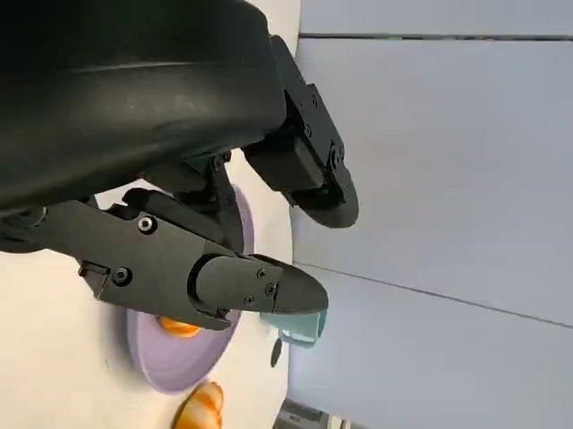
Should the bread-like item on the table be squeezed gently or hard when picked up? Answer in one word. Gently
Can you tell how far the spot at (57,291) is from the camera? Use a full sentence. The z-distance from the camera to the spot at (57,291) is 8.6 inches.
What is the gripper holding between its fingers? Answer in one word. Nothing
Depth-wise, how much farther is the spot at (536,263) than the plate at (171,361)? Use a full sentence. Relative to the camera, the spot at (536,263) is deeper than the plate at (171,361) by 6.9 inches.
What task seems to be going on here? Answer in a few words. Possibly putting food on a plate
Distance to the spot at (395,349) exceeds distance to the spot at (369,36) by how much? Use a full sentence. Taking the spot at (369,36) as the reference, the spot at (395,349) is farther away by 7.0 inches.
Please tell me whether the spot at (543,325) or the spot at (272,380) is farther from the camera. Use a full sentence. Between the spot at (272,380) and the spot at (543,325), the one that lies farther from the camera is the spot at (272,380).
